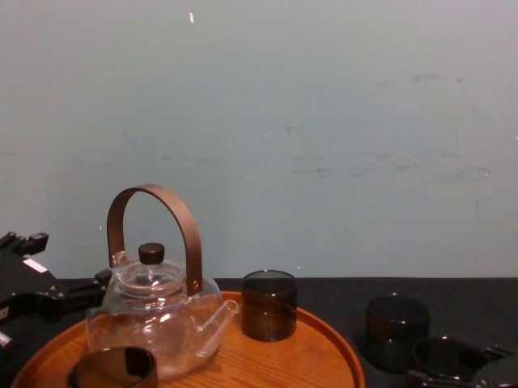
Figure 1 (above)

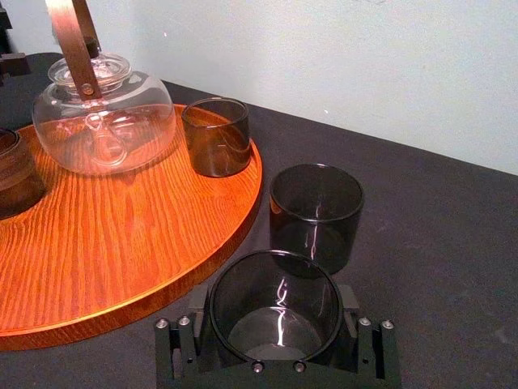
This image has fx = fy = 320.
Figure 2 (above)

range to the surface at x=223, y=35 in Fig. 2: 44.7 centimeters
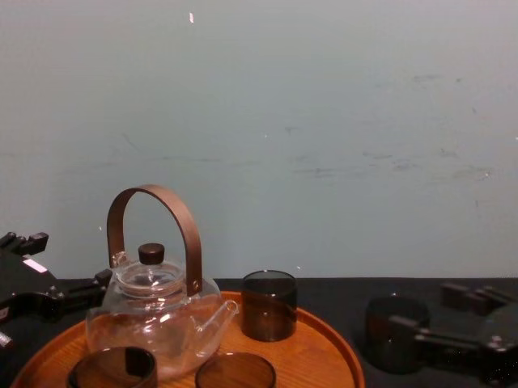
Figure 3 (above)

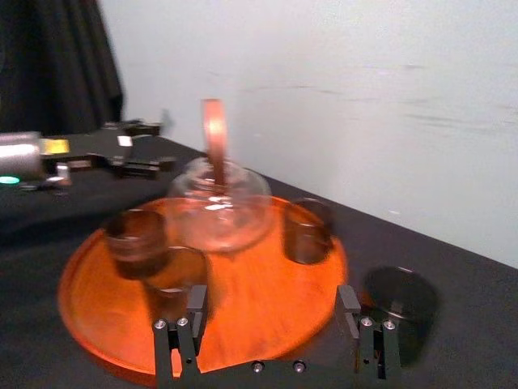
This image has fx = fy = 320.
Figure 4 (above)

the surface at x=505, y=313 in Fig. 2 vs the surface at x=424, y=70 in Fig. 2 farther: the surface at x=424, y=70 in Fig. 2
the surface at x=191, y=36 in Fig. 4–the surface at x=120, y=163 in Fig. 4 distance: 42.7 centimeters
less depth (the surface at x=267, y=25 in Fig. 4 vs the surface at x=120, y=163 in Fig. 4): the surface at x=120, y=163 in Fig. 4
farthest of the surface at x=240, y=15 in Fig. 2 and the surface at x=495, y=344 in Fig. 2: the surface at x=240, y=15 in Fig. 2
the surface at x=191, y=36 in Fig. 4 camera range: 67.7 centimeters
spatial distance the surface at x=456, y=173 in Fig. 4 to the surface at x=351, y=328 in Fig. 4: 34.4 centimeters
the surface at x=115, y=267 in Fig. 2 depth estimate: 24.1 centimeters
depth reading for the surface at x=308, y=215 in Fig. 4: 42.5 centimeters
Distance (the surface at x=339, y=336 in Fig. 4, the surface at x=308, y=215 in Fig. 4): 16.6 centimeters
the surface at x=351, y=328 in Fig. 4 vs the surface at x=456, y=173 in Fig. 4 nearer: the surface at x=351, y=328 in Fig. 4
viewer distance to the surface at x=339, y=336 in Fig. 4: 30.0 centimeters
